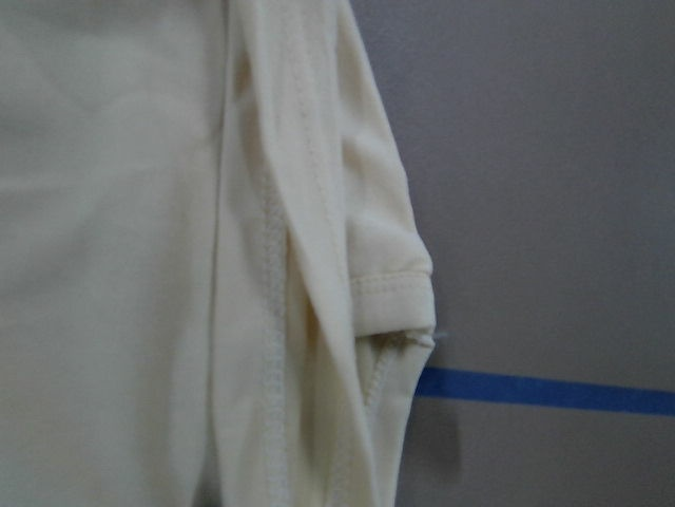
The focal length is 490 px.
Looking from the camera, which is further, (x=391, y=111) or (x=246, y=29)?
(x=391, y=111)

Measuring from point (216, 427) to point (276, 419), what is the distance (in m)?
0.017

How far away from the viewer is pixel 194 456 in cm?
13.3

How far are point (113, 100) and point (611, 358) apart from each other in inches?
7.86

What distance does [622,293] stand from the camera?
200 mm

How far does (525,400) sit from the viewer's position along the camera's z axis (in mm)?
179

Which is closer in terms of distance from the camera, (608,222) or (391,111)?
(391,111)

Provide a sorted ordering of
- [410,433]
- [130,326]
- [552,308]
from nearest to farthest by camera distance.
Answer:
[130,326] → [410,433] → [552,308]

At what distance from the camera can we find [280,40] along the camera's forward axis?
0.145 metres

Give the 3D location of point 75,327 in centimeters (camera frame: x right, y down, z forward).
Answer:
(-6.8, 2.0, 12.6)

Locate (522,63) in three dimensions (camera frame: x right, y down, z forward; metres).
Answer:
(0.073, -0.075, 0.194)

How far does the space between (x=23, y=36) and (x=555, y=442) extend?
216 mm

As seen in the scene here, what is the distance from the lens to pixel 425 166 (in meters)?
0.174

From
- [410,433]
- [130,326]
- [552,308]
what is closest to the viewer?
[130,326]

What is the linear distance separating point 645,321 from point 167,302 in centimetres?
18.8

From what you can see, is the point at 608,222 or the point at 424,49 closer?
the point at 424,49

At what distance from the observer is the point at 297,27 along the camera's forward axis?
5.80 inches

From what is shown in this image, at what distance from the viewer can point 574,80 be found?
202 mm

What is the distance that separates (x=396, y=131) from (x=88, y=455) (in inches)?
5.30

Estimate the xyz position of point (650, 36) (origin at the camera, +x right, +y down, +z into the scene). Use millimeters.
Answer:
(142, -98, 221)

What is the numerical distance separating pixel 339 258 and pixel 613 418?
134mm

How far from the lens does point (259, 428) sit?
0.453ft

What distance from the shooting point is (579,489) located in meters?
0.183
